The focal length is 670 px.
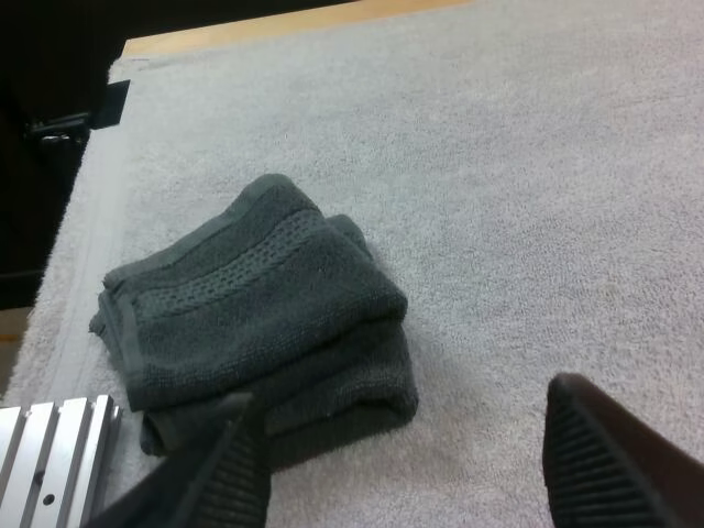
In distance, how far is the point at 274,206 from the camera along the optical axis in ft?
1.209

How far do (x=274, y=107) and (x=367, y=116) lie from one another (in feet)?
0.273

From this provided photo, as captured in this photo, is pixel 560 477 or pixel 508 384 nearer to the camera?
pixel 560 477

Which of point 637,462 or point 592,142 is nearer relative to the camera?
point 637,462

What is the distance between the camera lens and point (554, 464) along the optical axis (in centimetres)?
10.2

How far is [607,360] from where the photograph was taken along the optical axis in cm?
35.0

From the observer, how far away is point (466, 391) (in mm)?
349

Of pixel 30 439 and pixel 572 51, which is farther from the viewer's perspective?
pixel 572 51

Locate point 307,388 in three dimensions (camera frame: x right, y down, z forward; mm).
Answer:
(-28, 53, 316)

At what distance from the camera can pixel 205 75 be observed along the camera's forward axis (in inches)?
23.90

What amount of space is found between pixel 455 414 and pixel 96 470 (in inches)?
7.03

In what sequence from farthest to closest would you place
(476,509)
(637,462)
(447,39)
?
(447,39) → (476,509) → (637,462)

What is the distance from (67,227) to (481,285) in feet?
0.982

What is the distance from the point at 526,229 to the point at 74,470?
11.34 inches

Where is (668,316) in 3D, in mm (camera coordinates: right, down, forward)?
(162, 22, 363)

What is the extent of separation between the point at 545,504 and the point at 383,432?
3.28 inches

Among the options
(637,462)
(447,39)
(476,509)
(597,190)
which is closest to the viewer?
(637,462)

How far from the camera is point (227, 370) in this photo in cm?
30.2

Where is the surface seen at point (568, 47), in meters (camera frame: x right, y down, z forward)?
(0.166, -0.188, 0.555)

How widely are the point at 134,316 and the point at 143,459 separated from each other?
0.075 m

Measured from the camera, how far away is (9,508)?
0.311 metres

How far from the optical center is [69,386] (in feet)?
1.257

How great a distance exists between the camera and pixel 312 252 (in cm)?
34.2
